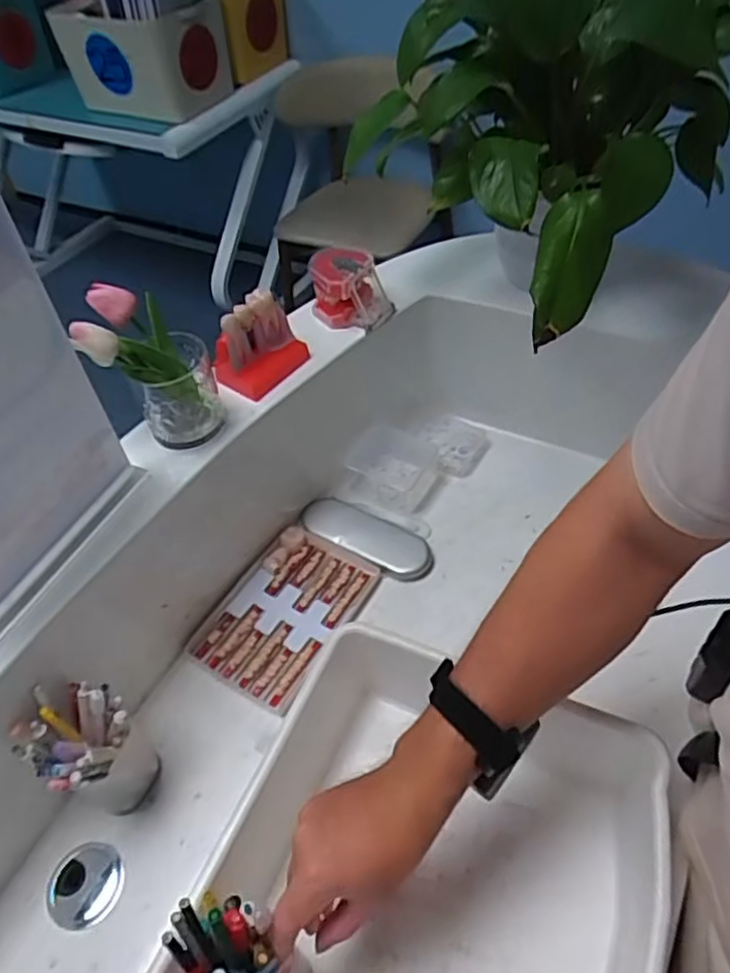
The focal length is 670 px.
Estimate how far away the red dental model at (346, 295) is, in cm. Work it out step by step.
Opposite edges: (313, 308), (395, 308)
Real span ~ 9.5 cm
Apparent span = 395 - 313 = 82 px
Distance from the camera = focal length * real span / apparent span = 670 * 9.5 / 82 = 77.6 cm
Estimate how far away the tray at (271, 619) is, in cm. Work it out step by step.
Opposite edges: (335, 545), (232, 687)
Real span ~ 19.9 cm
Apparent span = sqrt((335 - 232)**2 + (687 - 545)**2) = 175 px
Distance from the camera = focal length * real span / apparent span = 670 * 19.9 / 175 = 76.2 cm
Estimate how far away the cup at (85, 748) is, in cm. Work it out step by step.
Opposite edges: (32, 690), (147, 796)
Real span ~ 14.2 cm
Apparent span = sqrt((147 - 32)**2 + (796 - 690)**2) = 156 px
Distance from the camera = focal length * real span / apparent span = 670 * 14.2 / 156 = 61.0 cm
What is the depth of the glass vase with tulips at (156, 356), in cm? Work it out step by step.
Opposite edges: (88, 288), (217, 432)
Real span ~ 18.8 cm
Apparent span = sqrt((217 - 88)**2 + (432 - 288)**2) = 193 px
Distance from the camera = focal length * real span / apparent span = 670 * 18.8 / 193 = 65.3 cm
